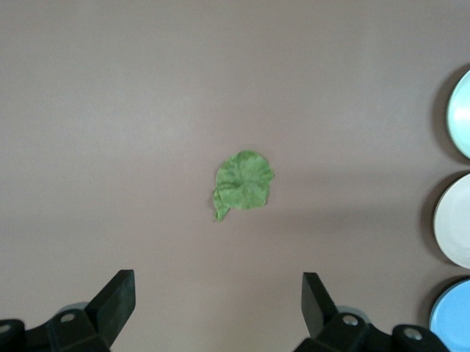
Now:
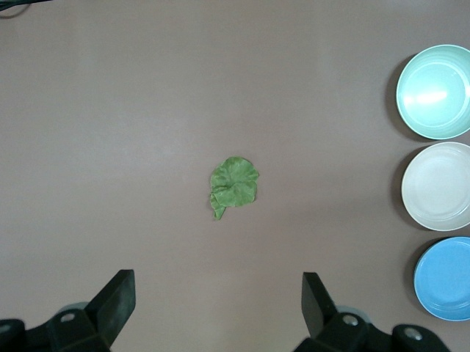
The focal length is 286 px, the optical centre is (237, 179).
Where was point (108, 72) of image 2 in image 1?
[111, 26]
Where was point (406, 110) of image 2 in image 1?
[455, 125]
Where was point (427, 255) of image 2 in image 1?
[449, 293]
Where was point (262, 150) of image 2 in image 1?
[282, 148]
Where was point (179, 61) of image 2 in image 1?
[200, 26]
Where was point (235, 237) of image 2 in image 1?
[235, 244]
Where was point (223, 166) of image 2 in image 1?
[234, 159]
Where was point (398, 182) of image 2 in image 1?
[431, 207]
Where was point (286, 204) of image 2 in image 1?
[299, 214]
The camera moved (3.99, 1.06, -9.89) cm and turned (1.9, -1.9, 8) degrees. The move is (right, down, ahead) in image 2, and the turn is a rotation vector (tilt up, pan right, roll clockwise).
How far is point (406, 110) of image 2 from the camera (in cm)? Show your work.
In image 1: (455, 125)
Lens distortion: small
With the camera's turn undone = (455, 125) rotated by (-1.9, 1.9, -8) degrees = (459, 103)
Disparity in x = 459 - 406 = 53 px
Pixels from centre = 459 - 237 = 222 px
Depth = (focal length * move right - pixels from centre * move ahead) / disparity = (286 * 3.99 - 222 * (-9.89)) / 53 = (1141.14 - (-2195.58)) / 53 = 3336.72 / 53 = 63.0 cm
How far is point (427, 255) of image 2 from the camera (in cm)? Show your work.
In image 1: (449, 293)
Lens distortion: small
With the camera's turn undone = (449, 293) rotated by (-1.9, 1.9, -8) degrees = (482, 275)
Disparity in x = 482 - 427 = 55 px
Pixels from centre = 482 - 237 = 245 px
Depth = (focal length * move right - pixels from centre * move ahead) / disparity = (286 * 3.99 - 245 * (-9.89)) / 55 = (1141.14 - (-2423.05)) / 55 = 3564.19 / 55 = 64.8 cm
